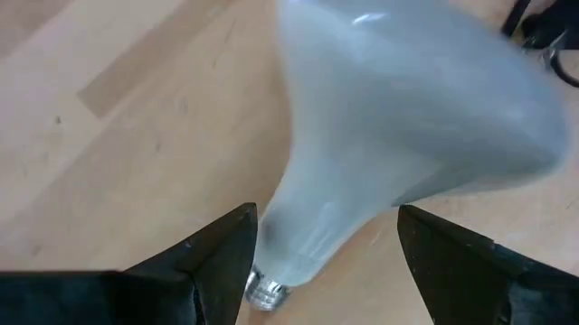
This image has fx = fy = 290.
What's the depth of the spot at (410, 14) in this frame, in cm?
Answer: 14.3
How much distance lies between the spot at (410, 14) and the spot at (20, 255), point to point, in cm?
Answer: 21.5
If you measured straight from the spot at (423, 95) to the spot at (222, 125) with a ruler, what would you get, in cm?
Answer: 10.1
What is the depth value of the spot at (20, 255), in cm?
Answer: 13.1
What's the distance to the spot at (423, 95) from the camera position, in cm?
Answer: 14.7
